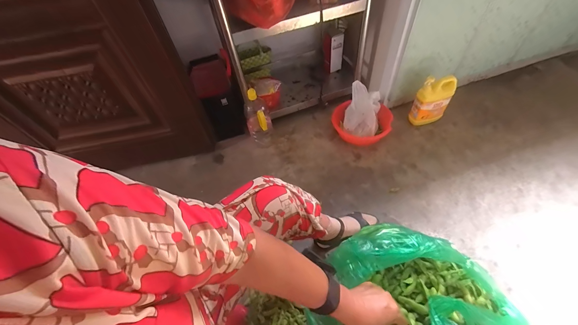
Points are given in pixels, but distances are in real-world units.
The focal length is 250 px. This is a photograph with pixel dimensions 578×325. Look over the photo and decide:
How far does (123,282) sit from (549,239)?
1.206 m

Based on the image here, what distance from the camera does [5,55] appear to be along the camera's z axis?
0.697m

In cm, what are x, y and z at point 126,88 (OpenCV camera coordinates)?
(-56.1, -25.7, 84.9)

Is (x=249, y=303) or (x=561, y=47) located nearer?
(x=249, y=303)

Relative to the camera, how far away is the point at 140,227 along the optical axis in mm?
190

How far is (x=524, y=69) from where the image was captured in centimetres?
140.8

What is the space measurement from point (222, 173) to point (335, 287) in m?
0.875

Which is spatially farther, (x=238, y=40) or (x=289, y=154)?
(x=289, y=154)

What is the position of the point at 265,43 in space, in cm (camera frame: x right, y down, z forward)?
(-11.8, -60.6, 125.2)

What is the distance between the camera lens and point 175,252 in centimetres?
21.2

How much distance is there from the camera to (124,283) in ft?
0.588

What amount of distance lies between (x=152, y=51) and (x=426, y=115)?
3.717ft

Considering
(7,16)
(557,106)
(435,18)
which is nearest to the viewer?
(7,16)

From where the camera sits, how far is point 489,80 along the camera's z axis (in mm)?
1343

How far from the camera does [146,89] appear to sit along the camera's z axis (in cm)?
93.8

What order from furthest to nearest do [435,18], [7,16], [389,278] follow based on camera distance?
1. [435,18]
2. [7,16]
3. [389,278]

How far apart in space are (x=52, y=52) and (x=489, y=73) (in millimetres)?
1869

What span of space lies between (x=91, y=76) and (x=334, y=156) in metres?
0.909

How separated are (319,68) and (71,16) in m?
0.990

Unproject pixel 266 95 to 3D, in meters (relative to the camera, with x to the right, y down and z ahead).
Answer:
(-0.101, -0.301, 1.104)

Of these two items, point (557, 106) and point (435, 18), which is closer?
point (435, 18)

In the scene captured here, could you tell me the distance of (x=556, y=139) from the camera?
106.9 cm

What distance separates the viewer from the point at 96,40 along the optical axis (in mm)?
672
